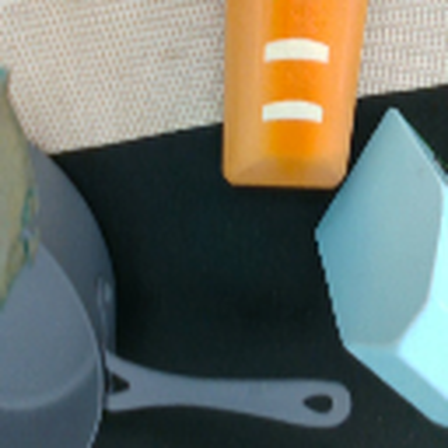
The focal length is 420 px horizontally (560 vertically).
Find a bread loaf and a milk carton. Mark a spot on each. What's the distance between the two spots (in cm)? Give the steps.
Bread loaf: at (295, 89), depth ≈ 14.5 cm
Milk carton: at (393, 264), depth ≈ 14.1 cm
Gap in the image plane ≈ 5.4 cm
Depth gap = 14.5 − 14.1 = 0.4 cm
Distance = √(gap in the image plane² + depth gap²) = √(5.4² + 0.4²) = 5.4 cm
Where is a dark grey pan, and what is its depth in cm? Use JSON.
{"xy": [43, 341], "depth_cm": 19.7}
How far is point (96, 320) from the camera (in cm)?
16.6
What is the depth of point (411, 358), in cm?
13.1
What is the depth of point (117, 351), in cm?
20.8
